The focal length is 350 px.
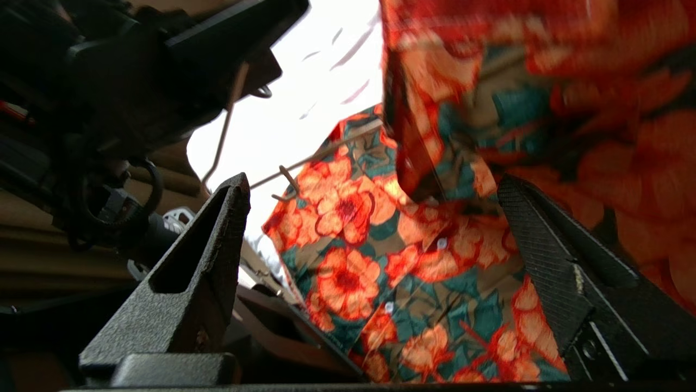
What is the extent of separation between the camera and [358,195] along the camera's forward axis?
53.0 cm

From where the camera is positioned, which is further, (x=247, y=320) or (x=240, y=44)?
(x=247, y=320)

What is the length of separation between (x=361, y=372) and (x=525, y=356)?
0.199 m

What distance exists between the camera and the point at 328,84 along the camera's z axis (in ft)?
2.025

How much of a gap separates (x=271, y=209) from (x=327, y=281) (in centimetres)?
17.0

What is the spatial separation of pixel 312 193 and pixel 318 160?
0.181ft

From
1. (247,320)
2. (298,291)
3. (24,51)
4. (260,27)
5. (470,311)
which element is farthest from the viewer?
(298,291)

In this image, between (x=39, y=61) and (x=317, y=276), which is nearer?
(x=39, y=61)

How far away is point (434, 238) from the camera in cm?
46.0

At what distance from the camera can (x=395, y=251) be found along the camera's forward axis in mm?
481

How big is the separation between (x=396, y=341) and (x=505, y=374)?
0.131 meters

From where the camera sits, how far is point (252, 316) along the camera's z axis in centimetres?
33.1

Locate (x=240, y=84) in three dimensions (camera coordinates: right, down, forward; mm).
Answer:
(-57, -56, 181)

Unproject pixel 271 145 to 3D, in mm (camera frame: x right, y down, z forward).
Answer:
(-143, -86, 634)

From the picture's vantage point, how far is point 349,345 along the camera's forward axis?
0.483 meters

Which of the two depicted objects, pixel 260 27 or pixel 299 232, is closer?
pixel 260 27

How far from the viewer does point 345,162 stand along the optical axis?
559mm

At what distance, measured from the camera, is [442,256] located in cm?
44.9

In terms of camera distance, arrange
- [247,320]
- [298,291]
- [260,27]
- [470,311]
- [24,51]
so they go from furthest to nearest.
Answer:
[298,291]
[470,311]
[247,320]
[24,51]
[260,27]

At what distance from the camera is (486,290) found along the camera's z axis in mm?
417

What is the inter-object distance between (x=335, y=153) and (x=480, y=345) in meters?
0.343

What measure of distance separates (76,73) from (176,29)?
5.4 centimetres

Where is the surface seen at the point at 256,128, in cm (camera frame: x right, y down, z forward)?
(-17.6, -12.3, 66.0)
